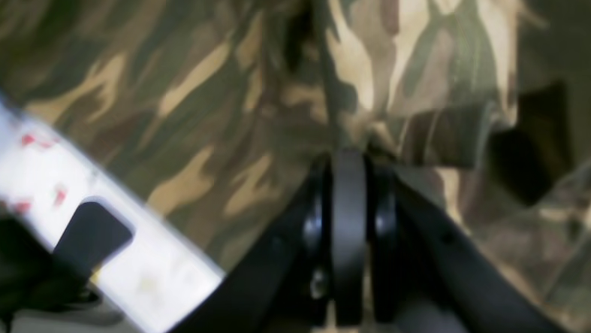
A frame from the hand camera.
Question: Need the farther of the spot at pixel (560, 129) and the spot at pixel (187, 165) from the camera. Use a full sentence.
Answer: For the spot at pixel (560, 129) versus the spot at pixel (187, 165), the deeper object is the spot at pixel (187, 165).

Question: How far do you reckon the spot at pixel (187, 165) is from the spot at pixel (560, 129)? Use a full sentence.
Answer: The spot at pixel (187, 165) and the spot at pixel (560, 129) are 20.8 cm apart.

Question: How far away does the spot at pixel (181, 185) sit from the point where this was shot? Use a full sentence.
Answer: Measured from the camera, the spot at pixel (181, 185) is 24.8 cm away.

Question: Checking: how far is the spot at pixel (139, 54) from my camera right now? Use a full sentence.
Answer: The spot at pixel (139, 54) appears at a camera distance of 25.4 cm.

Question: What's the camera's distance to the spot at pixel (210, 167)? Use a full sentence.
Answer: Along the camera's viewing axis, the spot at pixel (210, 167) is 24.6 cm out.

Question: The spot at pixel (67, 242) is how far from the camera? Use a full sentence.
Answer: Looking through the camera, the spot at pixel (67, 242) is about 25.8 cm away.

Question: What is the depth value of the spot at pixel (192, 289)? Use a full sentence.
Answer: The spot at pixel (192, 289) has a depth from the camera of 24.2 cm.

